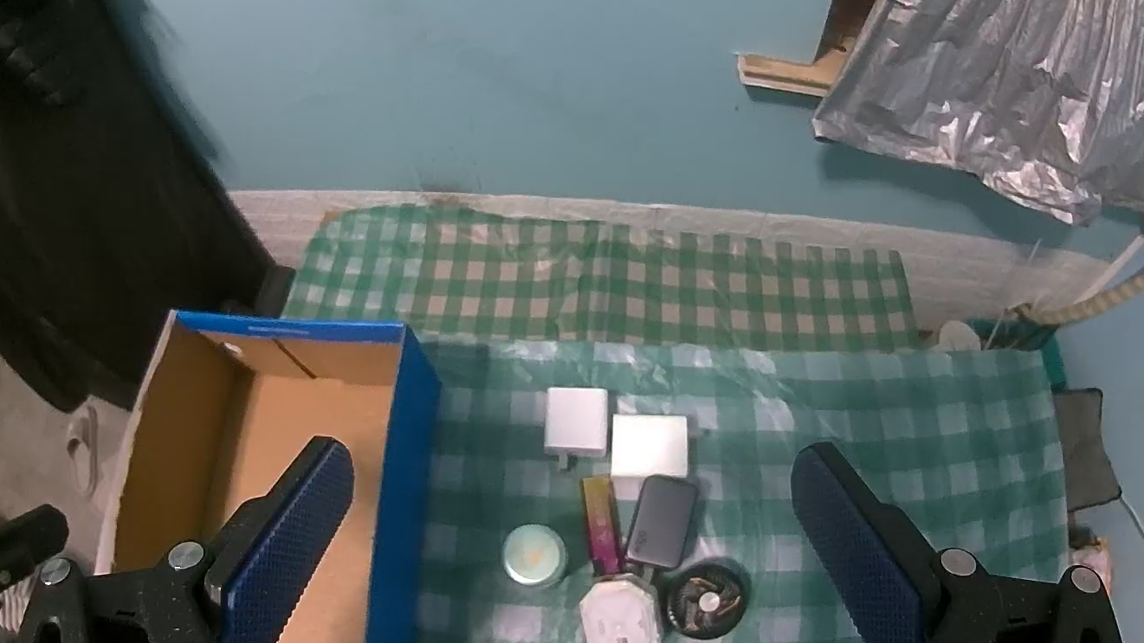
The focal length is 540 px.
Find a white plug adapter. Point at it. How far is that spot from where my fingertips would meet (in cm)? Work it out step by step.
Where the fingertips would meet: pixel (574, 442), depth: about 12.9 cm
White plug adapter: pixel (576, 421), depth: about 40.7 cm
Ahead = object depth - fingertip depth = 40.7 - 12.9 = 27.8 cm
Right of the fingertips: about 0.4 cm
Down from the fingertips: about 6.1 cm
Total distance = sqrt(ahead^2 + right^2 + down^2) = sqrt(27.8^2 + 0.4^2 + 6.1^2) = 28.5 cm
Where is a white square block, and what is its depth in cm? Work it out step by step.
Location: (647, 444)
Edge pixels: (611, 446), (688, 446)
Apparent span = 688 - 611 = 77 px
Physical span: about 5.9 cm
Distance = focal length * physical span / apparent span = 540 * 5.9 / 77 = 41.4 cm
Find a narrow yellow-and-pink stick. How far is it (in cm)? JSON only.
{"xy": [603, 524], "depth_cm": 37.6}
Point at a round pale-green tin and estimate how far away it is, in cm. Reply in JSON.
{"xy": [536, 556], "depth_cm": 31.7}
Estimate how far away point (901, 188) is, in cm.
79.2
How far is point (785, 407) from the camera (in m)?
0.43
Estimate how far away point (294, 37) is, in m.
0.67
